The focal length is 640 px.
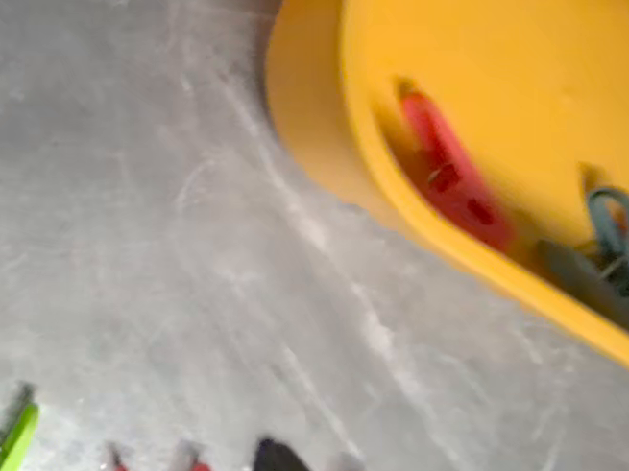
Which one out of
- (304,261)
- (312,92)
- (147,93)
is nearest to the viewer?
(312,92)

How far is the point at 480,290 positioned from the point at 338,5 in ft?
0.449

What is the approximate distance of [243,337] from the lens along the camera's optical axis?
0.743ft

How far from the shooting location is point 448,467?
0.270 m

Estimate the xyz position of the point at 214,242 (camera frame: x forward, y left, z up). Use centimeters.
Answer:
(21.7, 3.2, -0.3)

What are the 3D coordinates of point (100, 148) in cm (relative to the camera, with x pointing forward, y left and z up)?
(19.4, 6.4, 2.4)

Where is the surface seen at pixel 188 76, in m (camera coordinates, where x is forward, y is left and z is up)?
(0.206, 0.038, 0.047)

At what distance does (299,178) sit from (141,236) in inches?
2.24

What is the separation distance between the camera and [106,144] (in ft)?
0.640

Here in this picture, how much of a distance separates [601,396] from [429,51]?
13.4cm

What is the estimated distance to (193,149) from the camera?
0.210 m

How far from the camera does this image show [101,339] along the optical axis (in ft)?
0.663

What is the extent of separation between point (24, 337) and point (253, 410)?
79 millimetres

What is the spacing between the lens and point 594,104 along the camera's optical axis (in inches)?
11.03

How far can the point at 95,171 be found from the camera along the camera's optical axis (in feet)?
0.637

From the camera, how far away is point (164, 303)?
211mm

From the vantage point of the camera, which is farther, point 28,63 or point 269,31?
point 269,31

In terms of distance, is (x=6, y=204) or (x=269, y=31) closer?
(x=6, y=204)

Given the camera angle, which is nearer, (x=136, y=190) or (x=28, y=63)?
(x=28, y=63)

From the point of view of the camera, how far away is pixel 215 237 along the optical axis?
0.713 ft

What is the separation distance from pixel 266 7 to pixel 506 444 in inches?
6.56

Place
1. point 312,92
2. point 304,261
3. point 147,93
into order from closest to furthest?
point 312,92
point 147,93
point 304,261

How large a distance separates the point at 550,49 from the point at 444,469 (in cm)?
14.2
